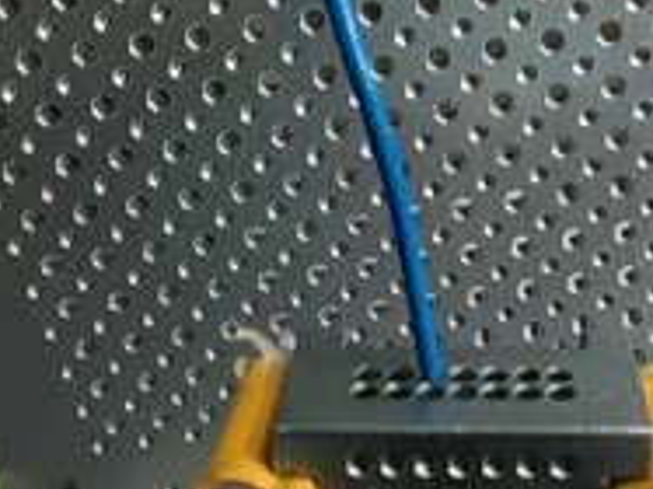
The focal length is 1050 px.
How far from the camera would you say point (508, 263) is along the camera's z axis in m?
0.403

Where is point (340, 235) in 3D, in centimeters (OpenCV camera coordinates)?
(0.5, -0.3, 40.4)

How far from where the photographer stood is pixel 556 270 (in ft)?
1.320

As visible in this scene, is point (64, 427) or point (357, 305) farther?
point (64, 427)

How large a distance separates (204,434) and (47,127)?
5.83 inches

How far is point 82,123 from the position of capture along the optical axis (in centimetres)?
39.0

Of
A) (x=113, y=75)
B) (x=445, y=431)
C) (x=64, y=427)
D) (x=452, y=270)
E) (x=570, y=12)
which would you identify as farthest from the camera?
(x=64, y=427)

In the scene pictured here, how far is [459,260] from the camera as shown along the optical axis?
404mm

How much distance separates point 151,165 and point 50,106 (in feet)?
0.131

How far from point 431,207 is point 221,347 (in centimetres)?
10.7

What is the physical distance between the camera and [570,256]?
39.9 centimetres

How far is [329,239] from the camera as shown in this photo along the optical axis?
405 mm

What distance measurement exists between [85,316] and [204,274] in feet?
0.172

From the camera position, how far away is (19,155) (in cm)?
39.9

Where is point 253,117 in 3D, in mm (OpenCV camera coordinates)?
(-26, -46, 382)

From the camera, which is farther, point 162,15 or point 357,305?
point 357,305

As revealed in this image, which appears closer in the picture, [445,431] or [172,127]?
[445,431]

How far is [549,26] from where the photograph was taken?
0.354 metres

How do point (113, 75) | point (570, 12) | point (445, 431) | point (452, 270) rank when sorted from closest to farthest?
point (445, 431) → point (570, 12) → point (113, 75) → point (452, 270)

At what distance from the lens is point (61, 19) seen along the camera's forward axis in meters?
0.371

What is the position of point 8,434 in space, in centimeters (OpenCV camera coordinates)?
(-13.3, 8.1, 46.8)

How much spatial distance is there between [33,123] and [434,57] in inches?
5.74

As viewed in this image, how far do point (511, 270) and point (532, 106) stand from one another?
6.9cm
